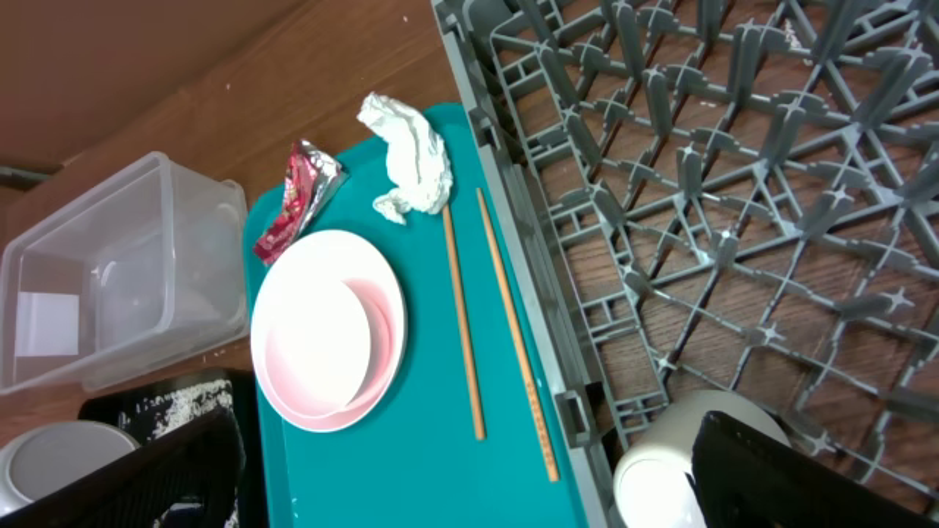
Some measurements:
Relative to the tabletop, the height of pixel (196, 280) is 7.5 centimeters.
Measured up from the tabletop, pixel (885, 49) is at 2.3 centimeters.
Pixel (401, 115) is 4.6 centimeters above the tabletop.
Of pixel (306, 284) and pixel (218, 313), pixel (306, 284) is lower.
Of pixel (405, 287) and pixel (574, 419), pixel (405, 287) is lower.
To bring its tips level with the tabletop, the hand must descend 27.7 centimeters.
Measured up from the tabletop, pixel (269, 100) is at 0.0 centimeters.
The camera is 36.6 centimeters above the tabletop.
